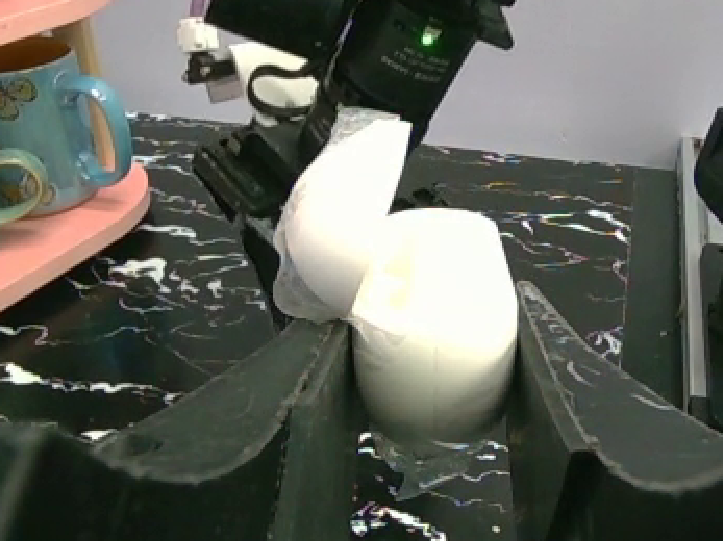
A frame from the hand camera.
Measured from the camera, the spot at pixel (699, 381) is 476 mm away.
Measured from the camera, the spot at pixel (273, 213) is 411 mm away.
Measured from the camera, the spot at pixel (265, 479) is 64 mm away.
